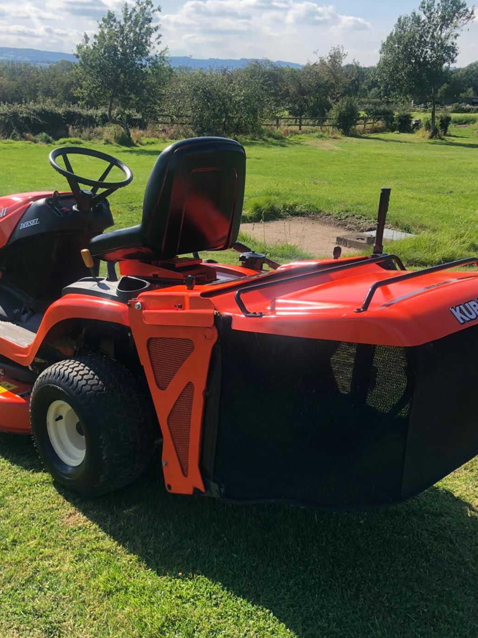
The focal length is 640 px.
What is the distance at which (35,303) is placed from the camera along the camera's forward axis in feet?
12.7

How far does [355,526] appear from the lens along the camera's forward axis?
2.76 meters

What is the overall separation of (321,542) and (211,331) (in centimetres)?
105

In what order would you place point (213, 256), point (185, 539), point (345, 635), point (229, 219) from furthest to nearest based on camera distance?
point (213, 256) > point (229, 219) > point (185, 539) > point (345, 635)

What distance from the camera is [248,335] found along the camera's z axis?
2.25 m

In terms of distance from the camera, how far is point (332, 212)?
33.8 feet

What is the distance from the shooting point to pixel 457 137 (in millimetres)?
40341

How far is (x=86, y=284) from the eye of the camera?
119 inches

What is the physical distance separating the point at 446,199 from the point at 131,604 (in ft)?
37.2

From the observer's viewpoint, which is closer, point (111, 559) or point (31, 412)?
point (111, 559)

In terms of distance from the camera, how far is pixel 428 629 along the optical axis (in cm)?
218

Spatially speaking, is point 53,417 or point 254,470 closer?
point 254,470

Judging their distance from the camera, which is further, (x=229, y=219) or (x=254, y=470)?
(x=229, y=219)

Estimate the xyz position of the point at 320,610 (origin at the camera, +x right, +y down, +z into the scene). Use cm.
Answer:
(29, 105, 225)

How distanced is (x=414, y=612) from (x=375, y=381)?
0.86 m

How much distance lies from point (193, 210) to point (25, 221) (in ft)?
4.28

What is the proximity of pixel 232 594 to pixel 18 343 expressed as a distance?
1830mm

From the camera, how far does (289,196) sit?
11296mm

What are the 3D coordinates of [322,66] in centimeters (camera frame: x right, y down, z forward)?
(660, -2009, 5217)

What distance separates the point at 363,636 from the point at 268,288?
1.30 meters

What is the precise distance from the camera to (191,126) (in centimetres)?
2883

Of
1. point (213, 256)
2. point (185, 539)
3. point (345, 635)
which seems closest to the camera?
point (345, 635)

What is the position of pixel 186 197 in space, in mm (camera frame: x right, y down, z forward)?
(-234, -541, 2880)
